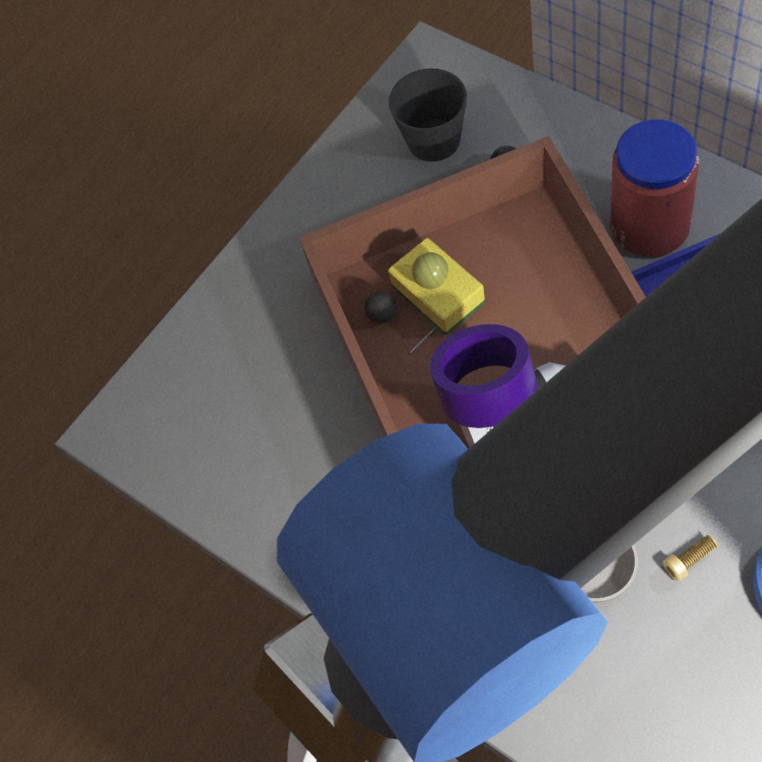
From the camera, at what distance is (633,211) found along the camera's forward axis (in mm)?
1379

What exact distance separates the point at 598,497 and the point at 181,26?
2239 millimetres

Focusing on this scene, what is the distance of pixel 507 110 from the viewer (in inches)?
61.84

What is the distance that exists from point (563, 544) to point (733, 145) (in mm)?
1451

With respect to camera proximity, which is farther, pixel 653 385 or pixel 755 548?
pixel 755 548

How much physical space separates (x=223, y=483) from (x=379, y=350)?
22.4 centimetres

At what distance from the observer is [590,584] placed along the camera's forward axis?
1280 millimetres

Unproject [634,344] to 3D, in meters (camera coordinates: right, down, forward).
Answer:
(0.112, -0.016, 0.580)

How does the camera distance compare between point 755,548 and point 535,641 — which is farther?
point 755,548

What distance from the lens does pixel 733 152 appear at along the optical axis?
191.0 centimetres

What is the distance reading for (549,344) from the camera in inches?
55.56

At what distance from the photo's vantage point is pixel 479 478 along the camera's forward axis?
589mm

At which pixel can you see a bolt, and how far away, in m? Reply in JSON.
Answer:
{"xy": [689, 558], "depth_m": 1.263}

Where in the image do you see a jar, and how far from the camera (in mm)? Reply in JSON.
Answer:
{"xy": [653, 187], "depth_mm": 1336}

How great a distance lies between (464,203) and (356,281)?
0.494 ft

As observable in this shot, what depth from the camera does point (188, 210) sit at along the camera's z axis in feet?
7.876

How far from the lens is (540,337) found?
141.7cm

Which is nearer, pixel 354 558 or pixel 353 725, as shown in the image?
pixel 354 558

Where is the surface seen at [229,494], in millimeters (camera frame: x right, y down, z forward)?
(-160, 120, 1383)
